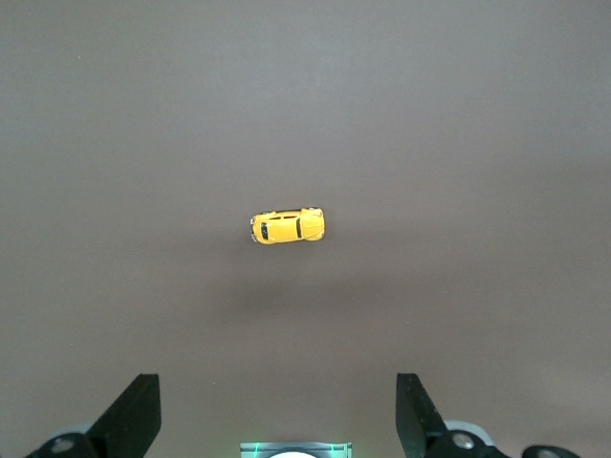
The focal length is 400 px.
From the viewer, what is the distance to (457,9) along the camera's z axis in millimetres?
544

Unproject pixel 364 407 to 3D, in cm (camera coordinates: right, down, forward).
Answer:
(10.0, 30.5, 68.3)

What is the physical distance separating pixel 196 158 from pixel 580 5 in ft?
1.882

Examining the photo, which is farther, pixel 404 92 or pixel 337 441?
pixel 337 441

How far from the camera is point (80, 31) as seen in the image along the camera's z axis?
549mm

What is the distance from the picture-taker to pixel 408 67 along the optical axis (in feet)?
1.843

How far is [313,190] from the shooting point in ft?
1.970

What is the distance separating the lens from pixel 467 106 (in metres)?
0.574

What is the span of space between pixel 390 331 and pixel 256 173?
33.0 centimetres

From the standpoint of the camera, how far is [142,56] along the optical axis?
55.6cm

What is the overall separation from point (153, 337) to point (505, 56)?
681mm

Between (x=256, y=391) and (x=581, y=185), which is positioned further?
(x=256, y=391)

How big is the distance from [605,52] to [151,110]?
645 millimetres

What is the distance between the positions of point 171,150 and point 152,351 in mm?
329

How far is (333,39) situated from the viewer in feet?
1.813

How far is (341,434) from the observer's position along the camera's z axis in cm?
69.5

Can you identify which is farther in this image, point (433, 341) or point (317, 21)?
point (433, 341)

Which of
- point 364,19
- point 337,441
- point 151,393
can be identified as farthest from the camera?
point 337,441

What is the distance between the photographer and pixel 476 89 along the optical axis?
1.865 feet

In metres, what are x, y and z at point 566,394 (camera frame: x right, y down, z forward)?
(0.445, 0.281, 0.679)

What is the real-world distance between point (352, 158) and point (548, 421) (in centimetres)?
56.9

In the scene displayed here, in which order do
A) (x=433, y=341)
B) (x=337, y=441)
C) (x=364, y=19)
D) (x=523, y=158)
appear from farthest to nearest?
(x=337, y=441)
(x=433, y=341)
(x=523, y=158)
(x=364, y=19)

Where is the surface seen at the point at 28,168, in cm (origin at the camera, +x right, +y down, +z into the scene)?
(-41.2, -9.0, 59.0)
